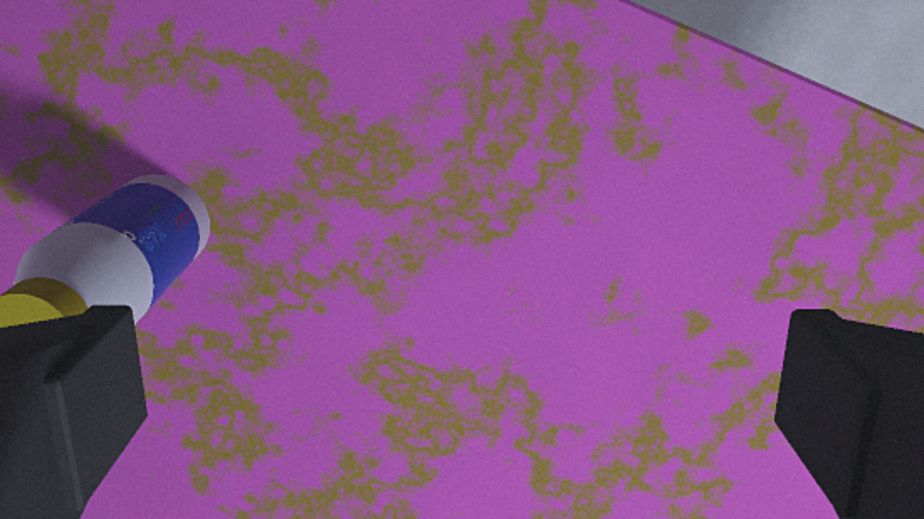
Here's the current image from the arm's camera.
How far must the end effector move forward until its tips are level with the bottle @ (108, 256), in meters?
Approx. 0.147 meters.

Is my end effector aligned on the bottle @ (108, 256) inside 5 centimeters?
No.

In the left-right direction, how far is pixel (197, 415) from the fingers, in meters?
Left 0.133 meters.

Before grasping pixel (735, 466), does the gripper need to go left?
No.

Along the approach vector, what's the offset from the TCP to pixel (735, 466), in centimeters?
Approx. 23.1 centimeters.

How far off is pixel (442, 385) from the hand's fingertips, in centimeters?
Approx. 27.1 centimeters.

